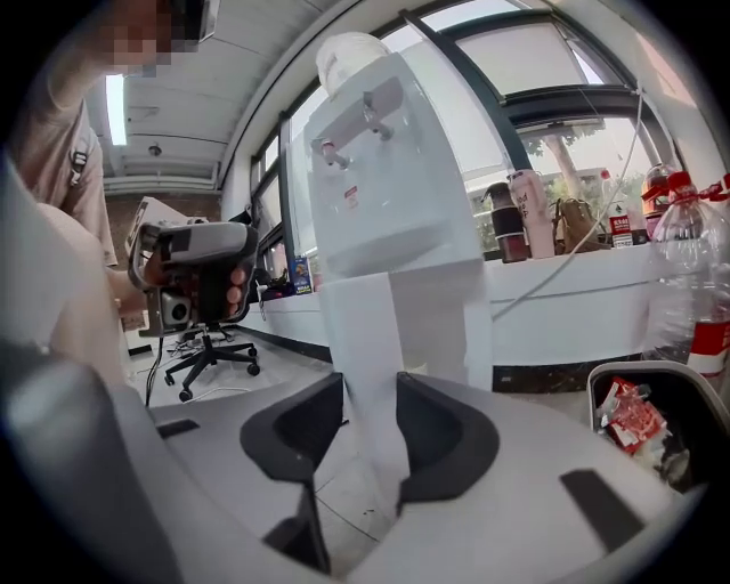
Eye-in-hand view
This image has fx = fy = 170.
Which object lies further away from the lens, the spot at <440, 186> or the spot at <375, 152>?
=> The spot at <375, 152> lies farther out.
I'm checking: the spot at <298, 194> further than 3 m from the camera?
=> No.
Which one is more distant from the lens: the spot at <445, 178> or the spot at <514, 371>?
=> My answer is the spot at <514, 371>.
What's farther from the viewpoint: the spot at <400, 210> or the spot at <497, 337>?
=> Probably the spot at <497, 337>.
